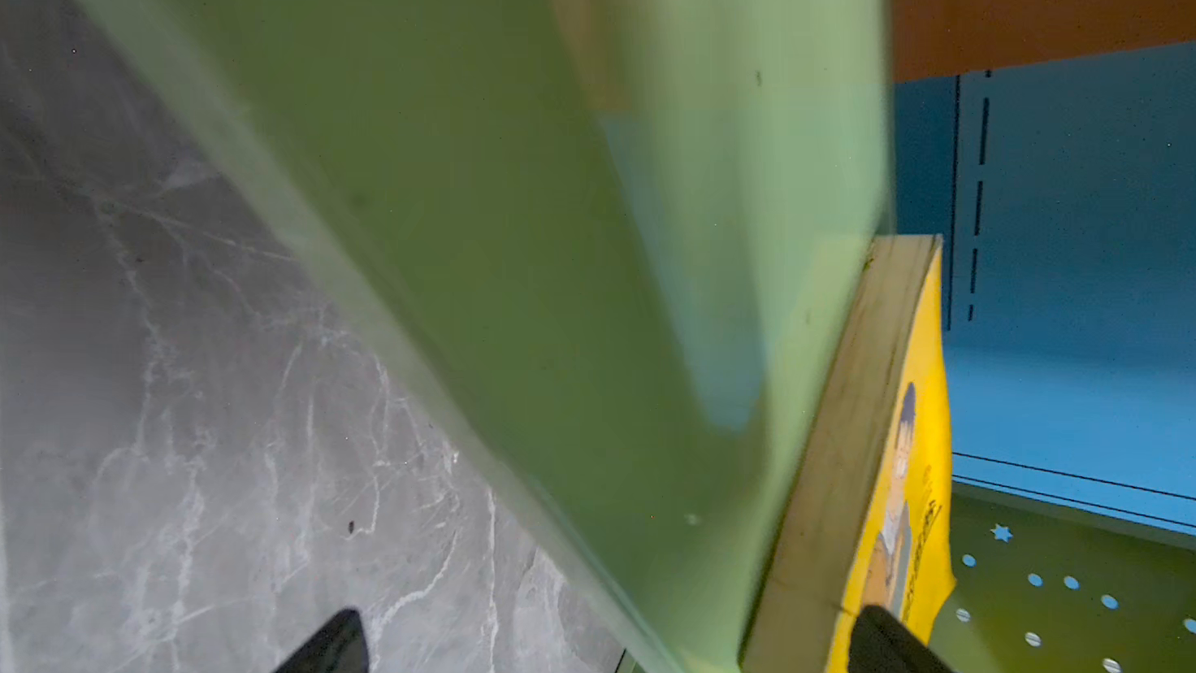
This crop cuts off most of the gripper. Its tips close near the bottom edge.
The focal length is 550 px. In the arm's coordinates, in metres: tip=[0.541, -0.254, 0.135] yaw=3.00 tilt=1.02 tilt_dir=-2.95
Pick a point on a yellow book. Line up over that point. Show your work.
Yellow book: pixel (862, 549)
Going straight down, the gripper lands at: (266, 480)
Offset right in the picture ≈ 0.058 m
Offset up in the picture ≈ -0.003 m
Picture right, in the arm's axes = (cos(yaw), sin(yaw)) = (cos(3.00), sin(3.00)) = (-0.990, 0.141)
Picture up, in the arm's axes = (-sin(yaw), cos(yaw)) = (-0.141, -0.990)
Move = offset right · picture right + offset up · picture up = 0.058 · (-0.990, 0.141) + (-0.003) · (-0.141, -0.990) = (-0.057, 0.011) m
New position = tip + move = (0.541, -0.254) + (-0.057, 0.011) = (0.484, -0.243) m
Distance to move = √((-0.057)² + 0.011²) = 0.058 m
Already lined up (within 0.02 m)? 0.058 ≥ 0.02, so no
